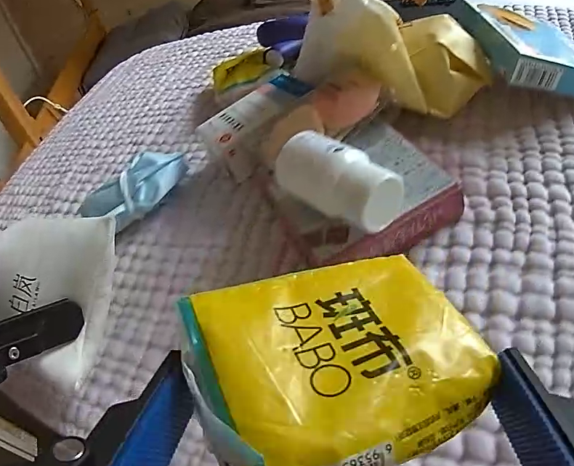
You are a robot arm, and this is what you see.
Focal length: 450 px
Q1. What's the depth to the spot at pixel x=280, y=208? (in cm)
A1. Approximately 24.2 cm

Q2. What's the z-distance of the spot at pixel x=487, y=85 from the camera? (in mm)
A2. Approximately 273 mm

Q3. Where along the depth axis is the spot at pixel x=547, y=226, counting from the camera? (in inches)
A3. Approximately 7.3 in

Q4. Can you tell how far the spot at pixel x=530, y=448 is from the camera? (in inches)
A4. Approximately 3.1 in

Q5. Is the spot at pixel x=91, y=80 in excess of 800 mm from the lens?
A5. Yes

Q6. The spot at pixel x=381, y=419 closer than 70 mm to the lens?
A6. No

